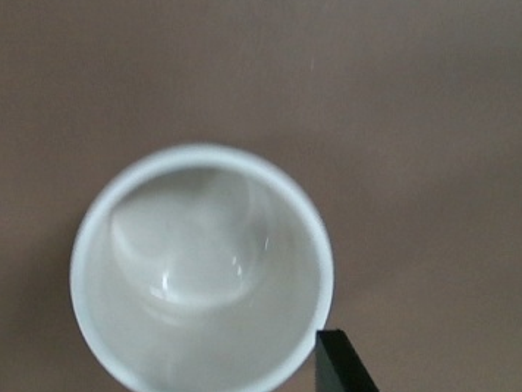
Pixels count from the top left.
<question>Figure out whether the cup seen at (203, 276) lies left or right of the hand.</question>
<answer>Right.</answer>
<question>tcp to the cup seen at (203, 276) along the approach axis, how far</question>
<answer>116 mm.</answer>
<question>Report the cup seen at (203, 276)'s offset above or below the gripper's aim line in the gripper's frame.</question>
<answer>25 mm down.</answer>
